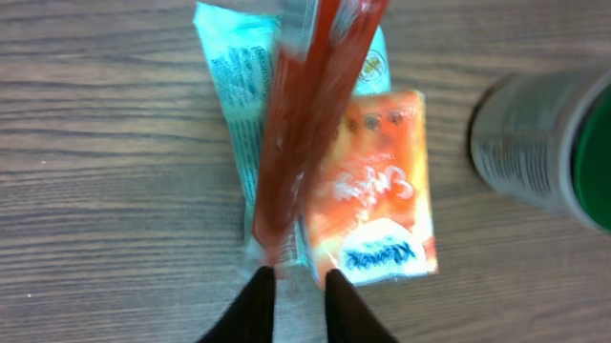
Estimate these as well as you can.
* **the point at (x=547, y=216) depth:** 0.186 metres
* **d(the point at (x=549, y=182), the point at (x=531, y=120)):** 0.027 metres
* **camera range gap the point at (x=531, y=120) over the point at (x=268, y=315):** 0.042 metres
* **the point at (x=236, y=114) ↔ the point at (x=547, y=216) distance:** 0.192 metres
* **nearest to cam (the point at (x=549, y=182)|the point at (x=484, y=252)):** the point at (x=549, y=182)
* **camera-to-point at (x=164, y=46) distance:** 0.143 metres
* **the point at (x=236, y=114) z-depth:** 0.129 metres
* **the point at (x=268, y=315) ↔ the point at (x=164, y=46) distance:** 0.126 metres
